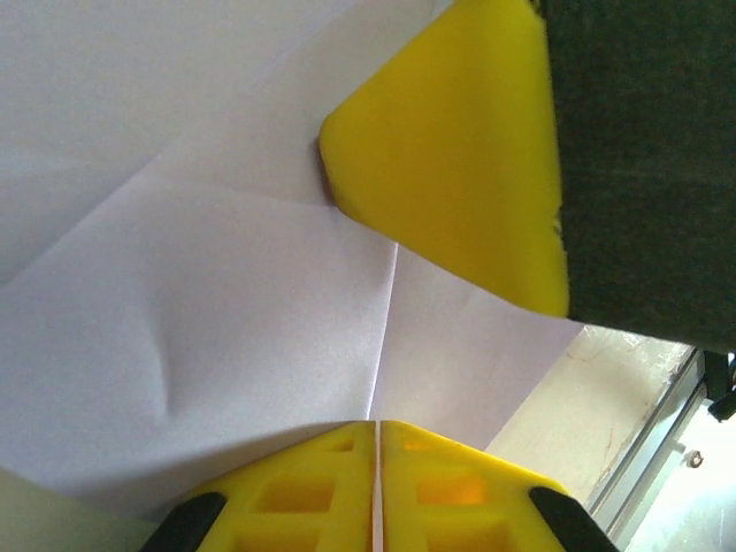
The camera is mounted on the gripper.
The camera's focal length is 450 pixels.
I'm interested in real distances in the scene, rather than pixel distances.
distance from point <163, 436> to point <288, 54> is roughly 0.061 meters
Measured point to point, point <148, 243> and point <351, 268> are 0.034 meters apart.
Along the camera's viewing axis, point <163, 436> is 0.069 meters out.
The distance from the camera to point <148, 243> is 0.061 meters.
